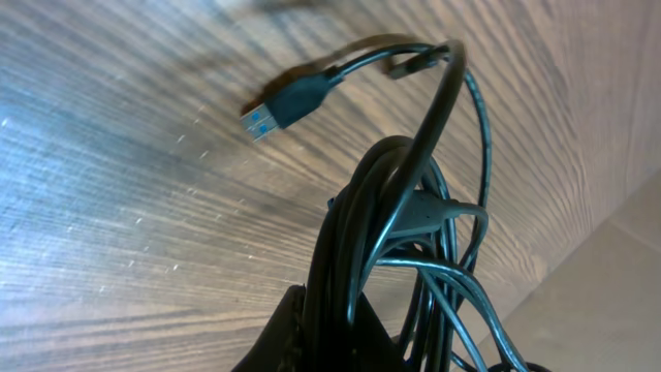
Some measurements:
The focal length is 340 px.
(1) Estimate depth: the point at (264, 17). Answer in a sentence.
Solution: The distance from the camera to the point at (264, 17) is 129 mm.
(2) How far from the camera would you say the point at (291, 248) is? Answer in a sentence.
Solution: By my estimate, the point at (291, 248) is 220 mm from the camera.
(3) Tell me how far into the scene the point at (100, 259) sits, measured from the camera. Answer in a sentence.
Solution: The point at (100, 259) sits 153 mm from the camera.
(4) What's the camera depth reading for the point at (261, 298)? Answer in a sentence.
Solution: In this image, the depth of the point at (261, 298) is roughly 235 mm.
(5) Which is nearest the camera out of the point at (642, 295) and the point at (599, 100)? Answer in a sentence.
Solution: Comparing how far the point at (642, 295) and the point at (599, 100) are from the camera, the nearer is the point at (599, 100).
